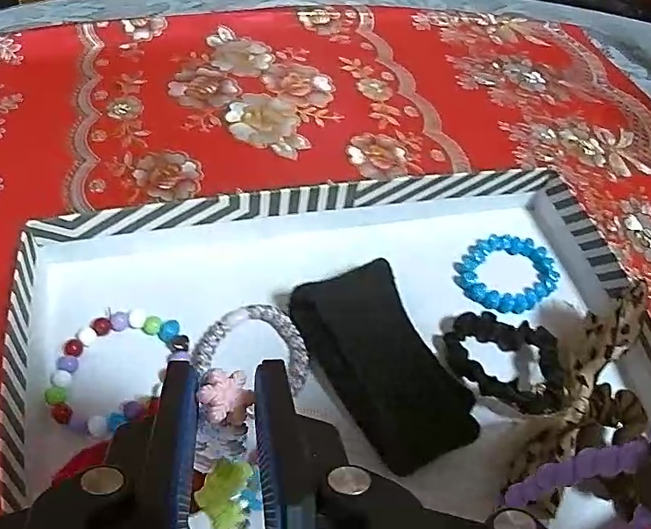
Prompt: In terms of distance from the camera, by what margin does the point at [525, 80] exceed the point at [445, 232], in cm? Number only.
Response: 15.2

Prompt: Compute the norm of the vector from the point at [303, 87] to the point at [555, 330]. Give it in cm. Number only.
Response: 26.4

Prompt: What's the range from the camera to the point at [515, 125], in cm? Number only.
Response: 43.1

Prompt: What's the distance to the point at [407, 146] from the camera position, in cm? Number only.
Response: 38.6

